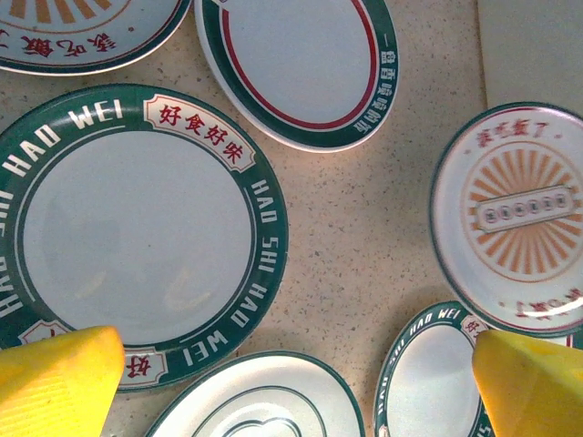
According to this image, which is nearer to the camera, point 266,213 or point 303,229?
point 266,213

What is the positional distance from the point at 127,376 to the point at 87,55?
18.6 centimetres

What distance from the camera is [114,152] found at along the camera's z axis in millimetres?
212

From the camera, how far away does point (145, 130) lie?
0.22m

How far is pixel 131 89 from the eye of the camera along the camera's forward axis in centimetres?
20.7

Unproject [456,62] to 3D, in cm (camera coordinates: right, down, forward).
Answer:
(18.0, -16.9, 38.2)

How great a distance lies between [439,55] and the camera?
369mm

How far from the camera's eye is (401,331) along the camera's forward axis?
0.30 meters

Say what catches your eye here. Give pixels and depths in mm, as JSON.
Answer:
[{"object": "grey-centred plate", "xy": [265, 401], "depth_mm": 256}]

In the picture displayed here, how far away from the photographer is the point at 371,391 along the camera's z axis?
306mm

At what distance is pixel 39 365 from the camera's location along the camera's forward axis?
6.9cm

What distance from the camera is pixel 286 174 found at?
0.903 ft

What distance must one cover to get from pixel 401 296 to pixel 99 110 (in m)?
0.28

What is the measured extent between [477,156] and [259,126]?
152mm

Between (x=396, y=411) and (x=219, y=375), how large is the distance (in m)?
0.18

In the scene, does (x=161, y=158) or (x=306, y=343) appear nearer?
(x=161, y=158)

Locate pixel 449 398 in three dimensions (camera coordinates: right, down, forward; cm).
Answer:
(15.8, 18.0, 35.0)

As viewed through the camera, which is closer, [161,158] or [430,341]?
[161,158]
